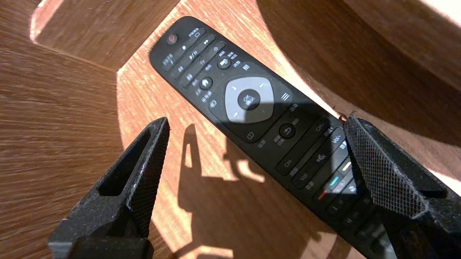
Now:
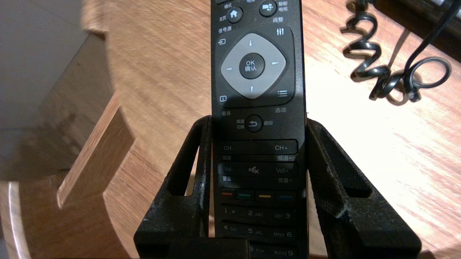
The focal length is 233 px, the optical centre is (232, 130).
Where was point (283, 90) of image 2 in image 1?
moved
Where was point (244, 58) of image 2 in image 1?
moved
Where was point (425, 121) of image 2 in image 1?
out of view
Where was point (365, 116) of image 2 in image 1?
out of view
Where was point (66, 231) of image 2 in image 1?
[46, 82]
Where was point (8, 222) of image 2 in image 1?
out of view
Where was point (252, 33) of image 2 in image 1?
moved
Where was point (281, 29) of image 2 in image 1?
moved
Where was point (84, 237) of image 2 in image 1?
[76, 110]
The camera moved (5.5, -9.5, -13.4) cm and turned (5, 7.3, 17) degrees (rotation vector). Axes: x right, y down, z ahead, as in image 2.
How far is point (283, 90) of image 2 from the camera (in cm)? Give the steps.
Match in image 1: it moved, so can't triangulate
Depth by eye ≈ 8.6 cm
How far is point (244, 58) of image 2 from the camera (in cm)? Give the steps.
Match in image 1: it moved, so can't triangulate
Depth by eye ≈ 9.1 cm
